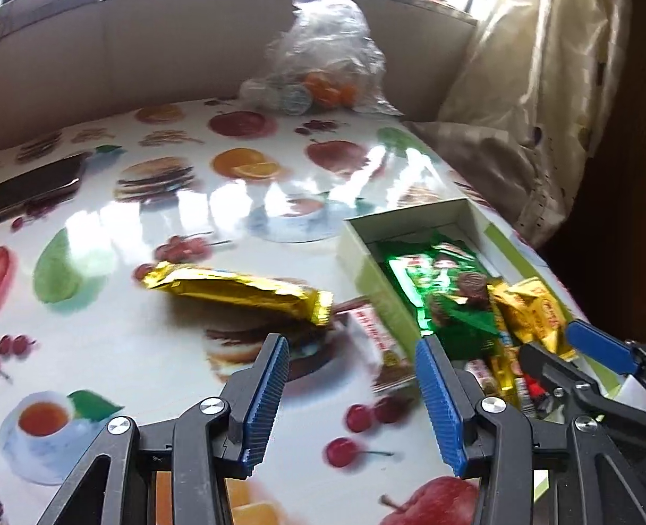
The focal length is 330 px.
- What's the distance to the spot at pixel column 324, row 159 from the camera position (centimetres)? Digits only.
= 37.6
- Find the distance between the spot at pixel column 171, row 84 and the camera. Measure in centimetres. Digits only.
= 44.2
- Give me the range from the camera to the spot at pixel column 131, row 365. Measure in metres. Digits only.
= 0.185
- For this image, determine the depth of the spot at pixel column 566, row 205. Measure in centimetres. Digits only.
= 55.7
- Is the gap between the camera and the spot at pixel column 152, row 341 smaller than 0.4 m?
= yep
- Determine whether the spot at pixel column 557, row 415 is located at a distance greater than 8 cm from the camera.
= yep
